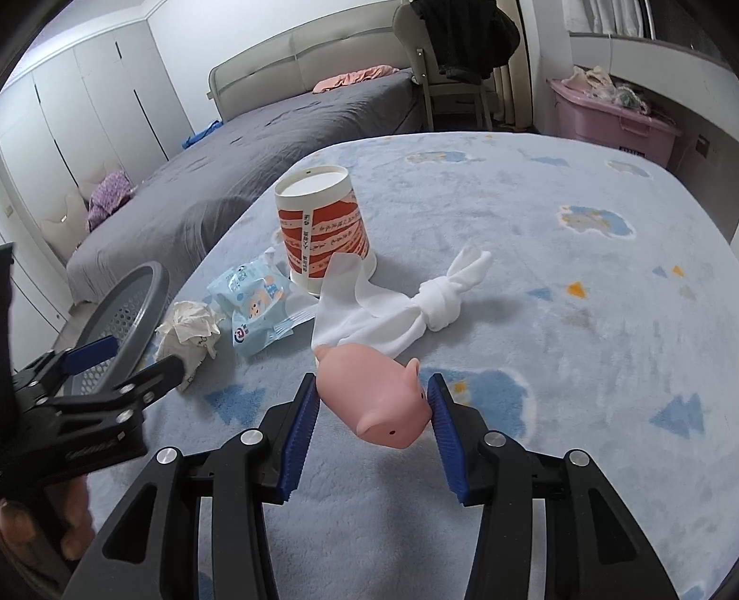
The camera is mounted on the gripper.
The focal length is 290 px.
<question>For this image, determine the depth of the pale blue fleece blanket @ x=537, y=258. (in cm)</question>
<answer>20.0</answer>
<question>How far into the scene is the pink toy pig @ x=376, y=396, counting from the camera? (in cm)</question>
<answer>10.0</answer>
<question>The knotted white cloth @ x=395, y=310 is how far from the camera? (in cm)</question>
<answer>17.3</answer>
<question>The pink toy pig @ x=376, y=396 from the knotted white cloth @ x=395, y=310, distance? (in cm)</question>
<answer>7.9</answer>
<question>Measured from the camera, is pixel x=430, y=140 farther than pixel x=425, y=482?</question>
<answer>Yes.</answer>
